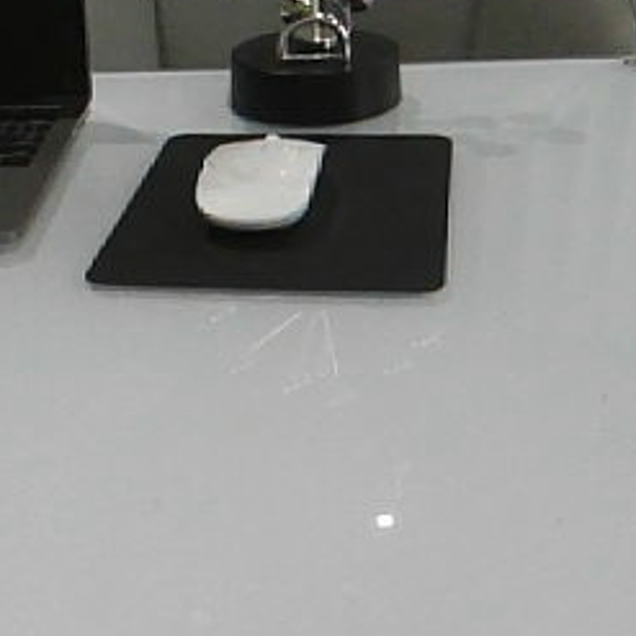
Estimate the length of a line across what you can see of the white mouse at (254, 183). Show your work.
Actual span ≈ 6.0 cm
Opposite edges: (200, 172), (314, 196)
Apparent span = √((314 − 200)² + (196 − 172)²) = 116 px
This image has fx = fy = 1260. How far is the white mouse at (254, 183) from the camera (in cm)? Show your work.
Distance from the camera = focal length × actual span / apparent span = 1260 × 6.0 / 116 = 65.2 cm
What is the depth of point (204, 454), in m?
0.455
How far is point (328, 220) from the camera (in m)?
0.630
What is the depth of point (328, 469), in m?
0.443
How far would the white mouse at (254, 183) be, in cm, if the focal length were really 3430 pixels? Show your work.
Distance from the camera = focal length × actual span / apparent span = 3430 × 6.0 / 116 = 177.4 cm
